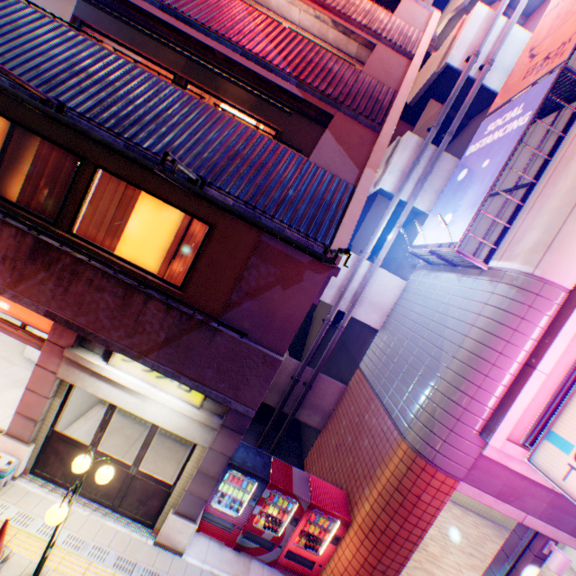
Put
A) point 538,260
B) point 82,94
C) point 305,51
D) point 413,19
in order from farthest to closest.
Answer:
1. point 413,19
2. point 305,51
3. point 538,260
4. point 82,94

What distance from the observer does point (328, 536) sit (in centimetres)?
722

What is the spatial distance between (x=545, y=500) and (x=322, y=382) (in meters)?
6.59

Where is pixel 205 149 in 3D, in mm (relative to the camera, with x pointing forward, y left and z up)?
(5074, 1451, 2434)

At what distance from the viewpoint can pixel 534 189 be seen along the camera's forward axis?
6734 mm

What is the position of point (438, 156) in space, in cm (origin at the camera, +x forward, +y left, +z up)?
(980, -513, 449)

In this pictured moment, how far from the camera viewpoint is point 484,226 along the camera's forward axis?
786 cm

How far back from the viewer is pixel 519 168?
7645 millimetres

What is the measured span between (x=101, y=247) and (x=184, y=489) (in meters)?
5.65

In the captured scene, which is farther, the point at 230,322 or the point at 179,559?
the point at 179,559

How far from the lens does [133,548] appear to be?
20.2 ft

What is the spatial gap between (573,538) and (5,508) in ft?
39.6

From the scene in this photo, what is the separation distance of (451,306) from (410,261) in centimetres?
413

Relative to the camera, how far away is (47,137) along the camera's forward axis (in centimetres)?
586

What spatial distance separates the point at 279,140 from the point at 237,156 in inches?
42.9

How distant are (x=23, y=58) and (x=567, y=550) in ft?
89.1

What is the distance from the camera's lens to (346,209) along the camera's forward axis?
5367mm

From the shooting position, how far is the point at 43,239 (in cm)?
478

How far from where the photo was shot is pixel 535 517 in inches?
251

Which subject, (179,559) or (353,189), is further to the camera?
(179,559)

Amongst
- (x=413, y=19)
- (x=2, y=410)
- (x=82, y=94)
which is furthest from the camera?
(x=413, y=19)

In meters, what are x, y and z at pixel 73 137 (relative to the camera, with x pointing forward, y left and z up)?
(5.85, 4.36, 3.06)

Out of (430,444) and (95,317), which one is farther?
(430,444)
